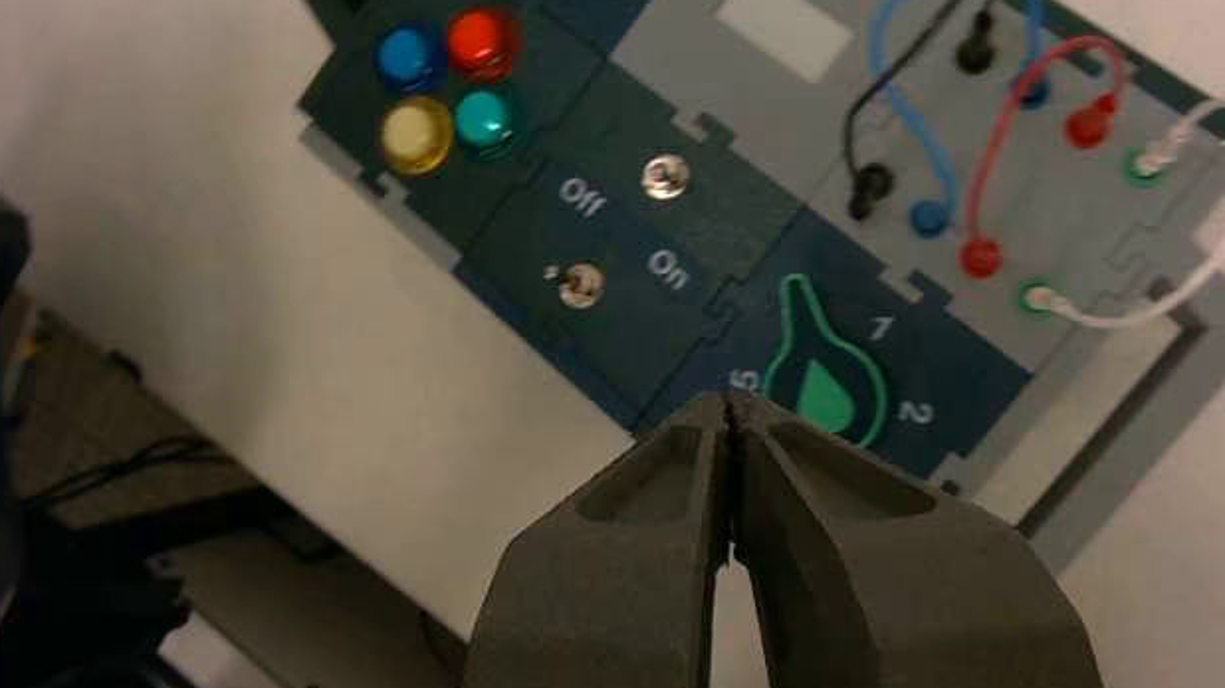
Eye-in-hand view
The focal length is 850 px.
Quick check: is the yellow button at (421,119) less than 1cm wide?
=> No.
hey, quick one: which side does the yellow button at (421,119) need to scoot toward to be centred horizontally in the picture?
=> Right.
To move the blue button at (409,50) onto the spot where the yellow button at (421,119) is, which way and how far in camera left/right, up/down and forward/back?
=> Right: 0.6cm; down: 3.0cm; back: 0.4cm.
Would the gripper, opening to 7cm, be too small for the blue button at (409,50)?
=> No.
